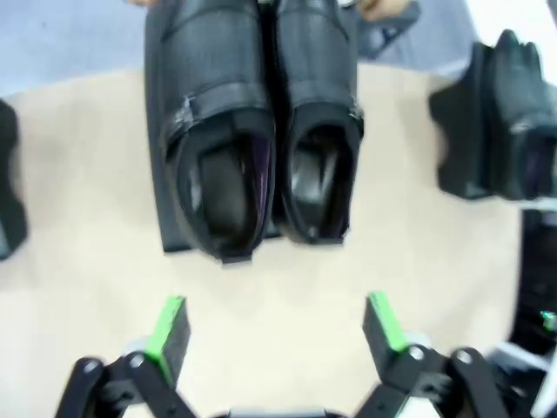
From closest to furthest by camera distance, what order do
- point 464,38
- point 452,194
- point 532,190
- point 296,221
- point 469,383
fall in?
point 469,383 → point 296,221 → point 532,190 → point 452,194 → point 464,38

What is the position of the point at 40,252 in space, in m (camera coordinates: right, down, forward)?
(-0.294, 0.048, 0.311)

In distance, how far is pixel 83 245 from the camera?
1.079 feet

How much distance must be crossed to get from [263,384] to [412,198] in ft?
1.179

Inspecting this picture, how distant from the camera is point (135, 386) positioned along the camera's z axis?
0.275 feet

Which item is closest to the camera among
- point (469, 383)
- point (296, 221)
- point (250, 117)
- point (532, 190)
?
point (469, 383)

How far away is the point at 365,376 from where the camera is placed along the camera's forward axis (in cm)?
46.8

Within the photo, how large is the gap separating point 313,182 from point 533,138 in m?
0.353

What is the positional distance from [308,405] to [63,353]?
0.374m

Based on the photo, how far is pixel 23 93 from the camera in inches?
11.33

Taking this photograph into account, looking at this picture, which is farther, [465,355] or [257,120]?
[257,120]

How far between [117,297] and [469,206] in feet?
1.916

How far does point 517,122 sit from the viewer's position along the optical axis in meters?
0.337

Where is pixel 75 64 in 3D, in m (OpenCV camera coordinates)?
(-0.823, -0.608, 0.992)

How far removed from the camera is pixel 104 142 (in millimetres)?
330

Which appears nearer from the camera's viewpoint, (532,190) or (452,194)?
(532,190)

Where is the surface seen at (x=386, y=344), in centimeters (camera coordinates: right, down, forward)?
(4.0, 4.8, 10.6)

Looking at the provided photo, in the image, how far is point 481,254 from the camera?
53.4 centimetres

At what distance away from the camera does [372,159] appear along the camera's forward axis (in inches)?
17.17

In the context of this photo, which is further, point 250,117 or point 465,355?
point 250,117

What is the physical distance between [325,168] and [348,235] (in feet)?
0.665

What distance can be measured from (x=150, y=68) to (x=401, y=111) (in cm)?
36.8

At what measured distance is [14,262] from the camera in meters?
0.298
